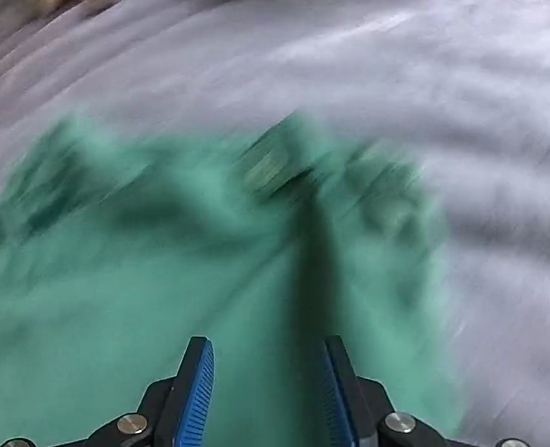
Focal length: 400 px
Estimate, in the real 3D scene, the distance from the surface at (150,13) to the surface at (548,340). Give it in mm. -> Approximately 473mm.
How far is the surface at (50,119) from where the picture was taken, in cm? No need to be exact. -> Somewhere near 36cm.
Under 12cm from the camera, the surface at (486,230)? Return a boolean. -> False
